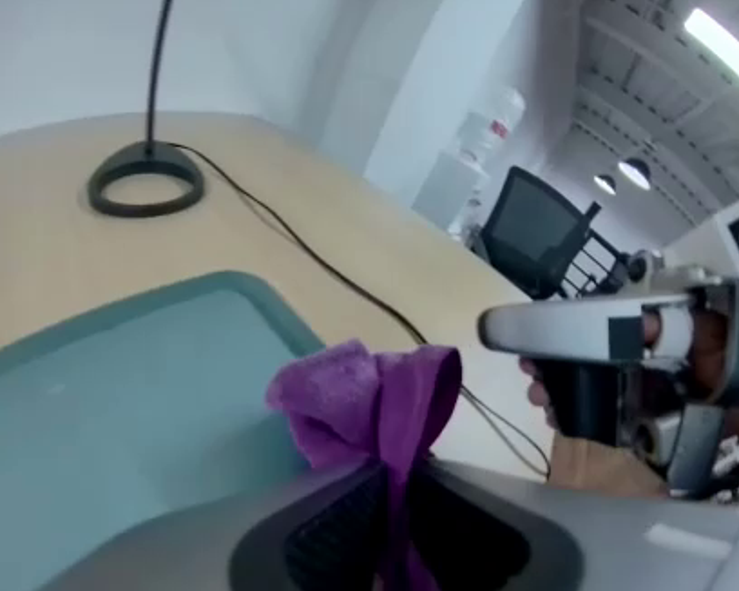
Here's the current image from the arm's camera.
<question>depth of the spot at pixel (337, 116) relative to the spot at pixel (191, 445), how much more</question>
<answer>approx. 76.6 cm</answer>
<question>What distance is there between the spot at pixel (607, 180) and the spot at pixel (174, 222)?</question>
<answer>approx. 537.4 cm</answer>
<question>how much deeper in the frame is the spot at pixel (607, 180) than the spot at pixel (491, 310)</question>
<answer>approx. 324.2 cm</answer>
